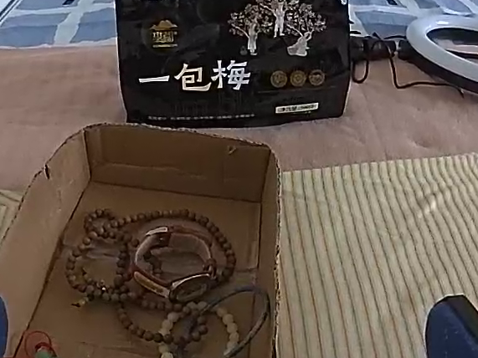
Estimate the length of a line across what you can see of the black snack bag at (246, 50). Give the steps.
True size ≈ 23.2 cm
Endpoints: (118, 51), (348, 50)
Size in pixels = √((348 - 118)² + (51 - 50)²) = 230 px
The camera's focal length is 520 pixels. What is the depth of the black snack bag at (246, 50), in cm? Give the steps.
Distance = focal length · true size / size in pixels = 520 · 23.2 / 230 = 52.5 cm
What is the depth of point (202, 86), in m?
0.52
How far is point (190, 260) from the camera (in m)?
0.39
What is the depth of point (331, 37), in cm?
51.0
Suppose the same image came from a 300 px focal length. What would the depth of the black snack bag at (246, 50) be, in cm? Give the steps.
Distance = focal length · true size / size in pixels = 300 · 23.2 / 230 = 30.3 cm
